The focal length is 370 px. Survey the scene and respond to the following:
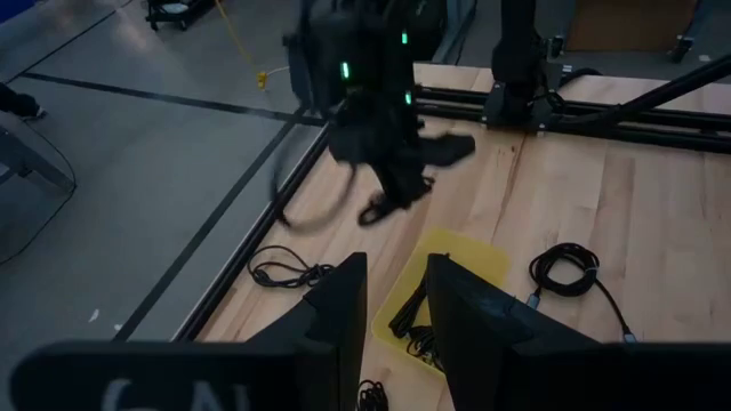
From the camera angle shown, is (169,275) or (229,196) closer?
(169,275)

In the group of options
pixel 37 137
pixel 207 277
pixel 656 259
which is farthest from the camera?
pixel 37 137

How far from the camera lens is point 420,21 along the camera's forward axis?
14.68 inches

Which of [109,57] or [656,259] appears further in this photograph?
[109,57]

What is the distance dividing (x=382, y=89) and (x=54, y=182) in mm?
2816

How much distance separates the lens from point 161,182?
223.5 centimetres

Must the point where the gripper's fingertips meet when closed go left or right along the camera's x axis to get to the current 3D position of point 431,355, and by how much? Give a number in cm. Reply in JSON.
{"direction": "right", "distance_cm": 7.6}

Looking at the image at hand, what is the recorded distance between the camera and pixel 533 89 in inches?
26.82

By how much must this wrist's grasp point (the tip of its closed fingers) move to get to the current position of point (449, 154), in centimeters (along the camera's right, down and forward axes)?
(6.8, -7.1, 24.6)

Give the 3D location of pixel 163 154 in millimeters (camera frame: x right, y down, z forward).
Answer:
(-1337, -357, 2405)

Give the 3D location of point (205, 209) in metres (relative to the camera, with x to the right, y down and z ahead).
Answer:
(-0.887, 0.002, 2.006)

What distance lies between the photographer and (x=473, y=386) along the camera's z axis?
0.07 meters

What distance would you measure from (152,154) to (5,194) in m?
1.07

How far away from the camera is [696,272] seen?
0.50 m

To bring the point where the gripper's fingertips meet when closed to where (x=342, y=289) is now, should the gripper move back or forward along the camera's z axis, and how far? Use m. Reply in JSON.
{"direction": "back", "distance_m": 0.031}

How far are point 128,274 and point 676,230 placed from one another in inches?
84.00

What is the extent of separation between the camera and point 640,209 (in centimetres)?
57.0

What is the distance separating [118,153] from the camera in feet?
8.29

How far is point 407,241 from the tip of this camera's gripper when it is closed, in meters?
0.52

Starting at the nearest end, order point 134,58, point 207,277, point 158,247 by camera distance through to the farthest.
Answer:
point 207,277
point 158,247
point 134,58

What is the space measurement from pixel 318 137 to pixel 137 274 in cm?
153.2

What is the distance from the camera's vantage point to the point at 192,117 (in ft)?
8.55

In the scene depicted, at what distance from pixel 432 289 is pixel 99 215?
262.6 centimetres

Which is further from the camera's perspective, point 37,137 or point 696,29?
point 37,137

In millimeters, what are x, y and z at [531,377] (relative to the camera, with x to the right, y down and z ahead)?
(24, 24, 53)

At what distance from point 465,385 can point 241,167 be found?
223.0cm

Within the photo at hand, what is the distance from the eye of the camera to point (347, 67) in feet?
1.06
